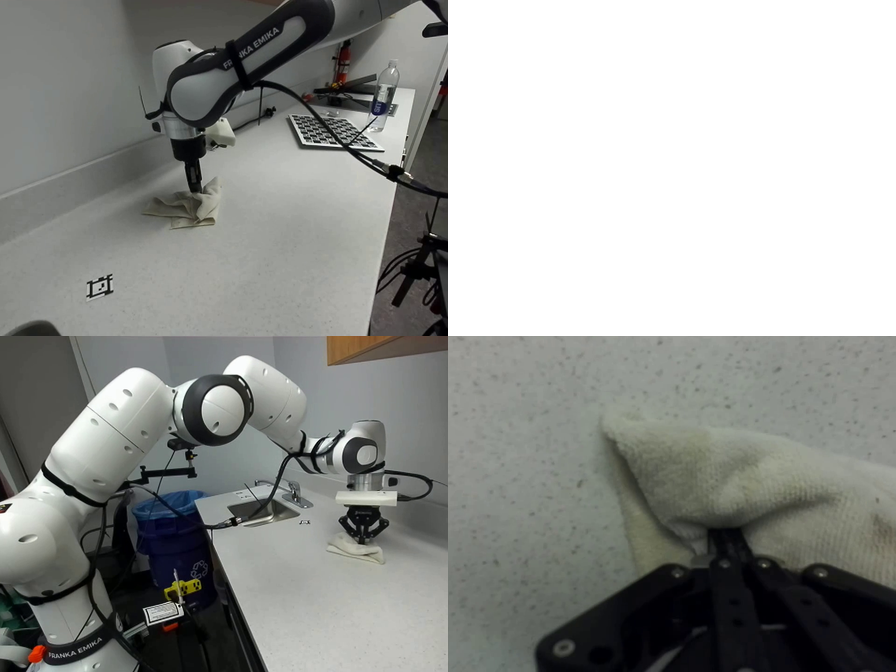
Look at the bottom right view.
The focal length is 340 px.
From the viewpoint of this photo, the brownish stain near (884, 529) is 15.1 cm away.
From the viewpoint of this photo, the cloth near (769, 472) is 14.5 cm away.
From the viewpoint of this photo, the spot at pixel (467, 389) is 15.5 cm away.
From the viewpoint of this photo, the spot at pixel (461, 559) is 17.3 cm away.
From the viewpoint of this photo, the spot at pixel (607, 593) is 18.2 cm away.
From the viewpoint of this photo, the spot at pixel (855, 657) is 7.5 cm away.
